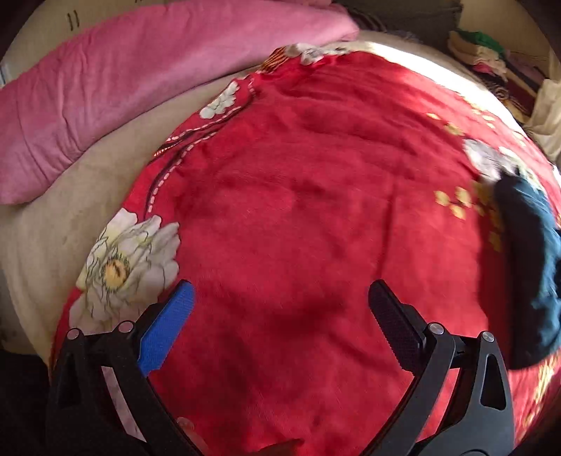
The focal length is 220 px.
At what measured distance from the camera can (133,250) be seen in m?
0.14

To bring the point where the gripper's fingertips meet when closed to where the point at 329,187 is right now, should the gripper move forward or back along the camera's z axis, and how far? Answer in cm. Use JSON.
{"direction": "forward", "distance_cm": 3.1}

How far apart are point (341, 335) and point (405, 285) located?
0.06 m

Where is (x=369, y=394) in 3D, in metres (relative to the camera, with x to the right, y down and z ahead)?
(0.050, 0.096, 0.086)

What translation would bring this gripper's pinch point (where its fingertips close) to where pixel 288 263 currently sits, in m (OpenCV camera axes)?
(0.005, -0.010, 0.002)

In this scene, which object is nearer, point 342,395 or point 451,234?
point 342,395

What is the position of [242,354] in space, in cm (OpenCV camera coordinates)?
(-2.1, 7.1, 10.2)

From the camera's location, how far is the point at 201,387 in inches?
3.53

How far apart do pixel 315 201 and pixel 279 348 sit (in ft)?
0.34

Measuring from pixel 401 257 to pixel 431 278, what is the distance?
0.03 metres

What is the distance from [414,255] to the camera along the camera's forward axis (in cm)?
13.1

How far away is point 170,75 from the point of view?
0.26m

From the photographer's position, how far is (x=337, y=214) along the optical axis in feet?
0.49

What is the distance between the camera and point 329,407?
0.08 m

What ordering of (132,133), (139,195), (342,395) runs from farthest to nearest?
(132,133)
(139,195)
(342,395)

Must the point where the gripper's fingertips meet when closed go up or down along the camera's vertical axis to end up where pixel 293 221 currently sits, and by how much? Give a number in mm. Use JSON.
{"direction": "up", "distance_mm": 36}

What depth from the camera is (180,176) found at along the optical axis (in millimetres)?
176

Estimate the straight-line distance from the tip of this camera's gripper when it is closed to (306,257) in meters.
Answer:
0.02

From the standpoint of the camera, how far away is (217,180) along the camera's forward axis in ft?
0.55

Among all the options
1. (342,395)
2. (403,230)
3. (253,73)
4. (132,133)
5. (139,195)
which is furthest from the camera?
(253,73)

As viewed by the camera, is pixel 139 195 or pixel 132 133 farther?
pixel 132 133

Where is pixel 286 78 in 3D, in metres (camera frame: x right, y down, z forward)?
(0.010, -0.225, 0.281)

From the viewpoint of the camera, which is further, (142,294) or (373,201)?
(373,201)

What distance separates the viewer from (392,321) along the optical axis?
0.08m

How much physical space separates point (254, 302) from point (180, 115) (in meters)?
0.28

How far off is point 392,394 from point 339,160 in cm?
17.7

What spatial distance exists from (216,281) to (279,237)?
4.9 cm
